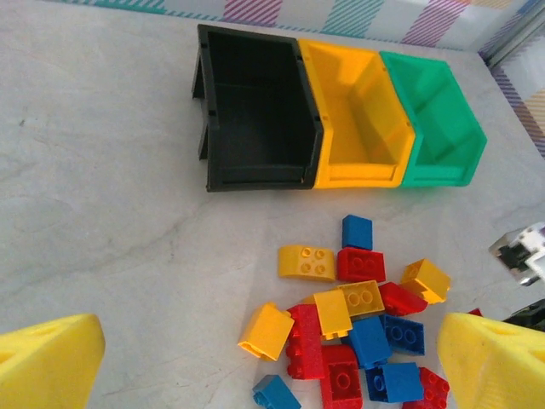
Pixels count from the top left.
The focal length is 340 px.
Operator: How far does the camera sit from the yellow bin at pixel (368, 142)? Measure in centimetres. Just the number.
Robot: 45.3
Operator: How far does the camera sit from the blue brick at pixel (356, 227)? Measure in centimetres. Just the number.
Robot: 38.7
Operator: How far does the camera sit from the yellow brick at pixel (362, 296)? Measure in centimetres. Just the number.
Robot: 34.7
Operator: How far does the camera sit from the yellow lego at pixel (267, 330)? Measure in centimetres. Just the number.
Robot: 29.3
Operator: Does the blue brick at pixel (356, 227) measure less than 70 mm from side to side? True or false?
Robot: true
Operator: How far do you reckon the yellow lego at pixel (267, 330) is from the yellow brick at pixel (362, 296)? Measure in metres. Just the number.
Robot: 0.113
